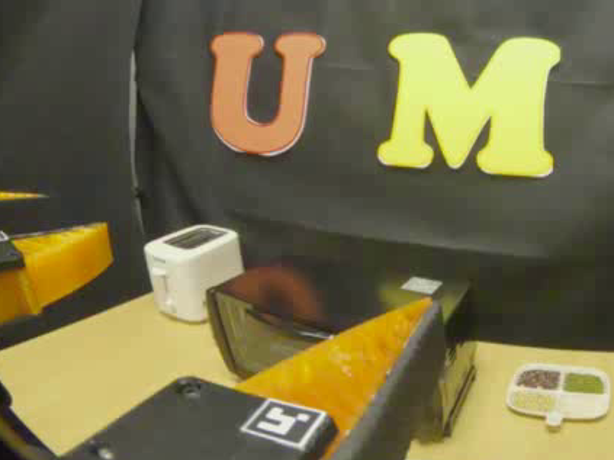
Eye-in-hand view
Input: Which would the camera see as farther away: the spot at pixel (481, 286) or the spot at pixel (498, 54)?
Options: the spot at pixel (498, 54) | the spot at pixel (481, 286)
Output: the spot at pixel (481, 286)
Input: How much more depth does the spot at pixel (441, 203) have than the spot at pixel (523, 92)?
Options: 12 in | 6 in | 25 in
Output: 6 in
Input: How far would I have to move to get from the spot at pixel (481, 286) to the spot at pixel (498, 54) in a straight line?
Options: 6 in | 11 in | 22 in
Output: 22 in
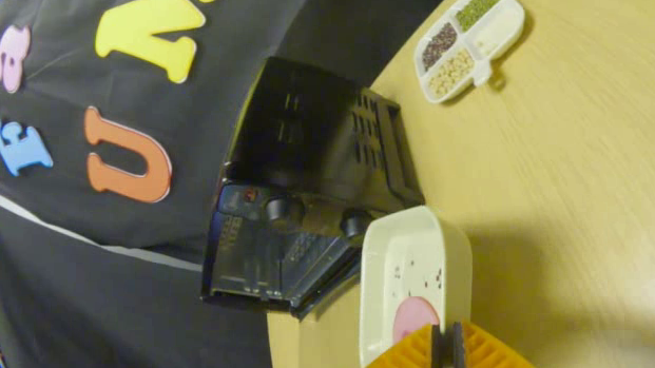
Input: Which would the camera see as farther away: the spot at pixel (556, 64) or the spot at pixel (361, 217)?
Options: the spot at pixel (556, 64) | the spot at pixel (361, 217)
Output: the spot at pixel (361, 217)
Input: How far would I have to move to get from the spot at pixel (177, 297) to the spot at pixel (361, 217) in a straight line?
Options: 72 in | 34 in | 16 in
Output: 34 in
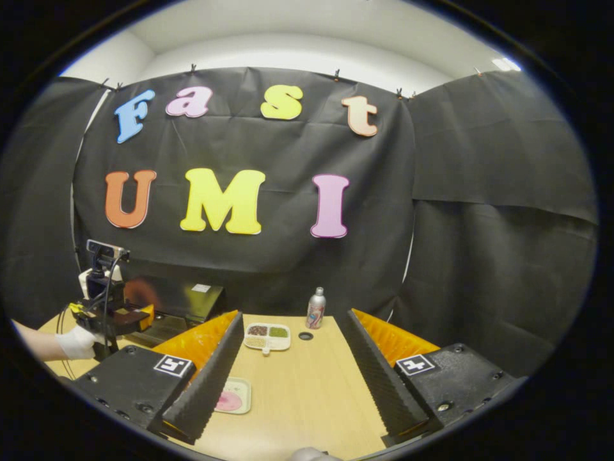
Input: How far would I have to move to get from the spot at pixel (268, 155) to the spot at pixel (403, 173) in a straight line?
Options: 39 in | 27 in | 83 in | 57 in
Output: 27 in
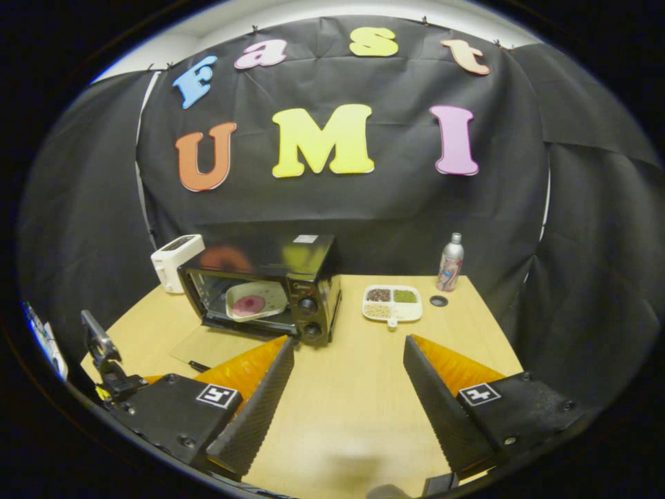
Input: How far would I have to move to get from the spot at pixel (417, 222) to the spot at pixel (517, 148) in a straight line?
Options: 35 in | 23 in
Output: 23 in
